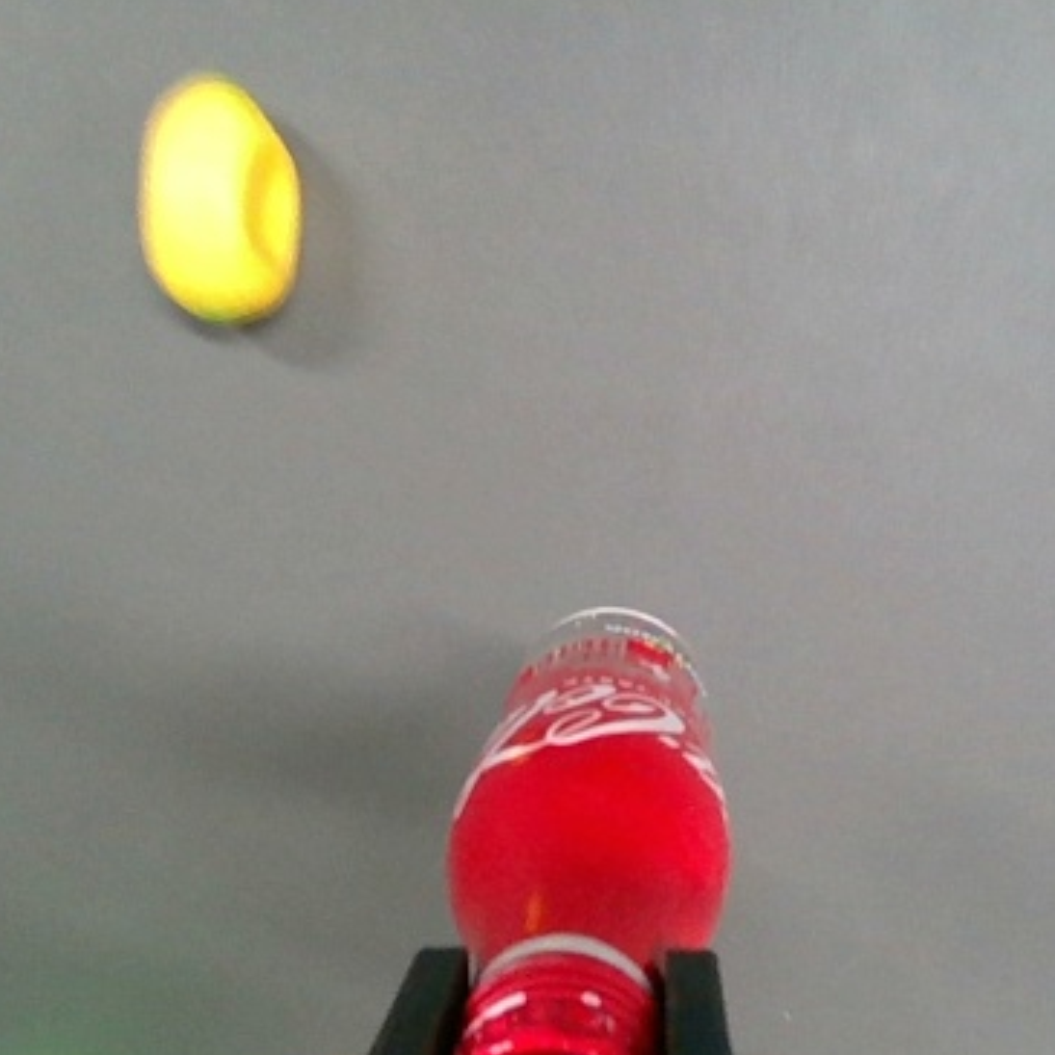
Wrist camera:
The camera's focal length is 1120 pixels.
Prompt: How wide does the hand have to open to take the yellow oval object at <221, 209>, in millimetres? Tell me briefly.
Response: Maybe 57 millimetres.

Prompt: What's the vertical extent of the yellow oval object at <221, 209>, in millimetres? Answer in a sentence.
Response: It stands 56 millimetres high.

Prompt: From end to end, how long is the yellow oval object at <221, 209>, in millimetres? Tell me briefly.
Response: About 87 millimetres.

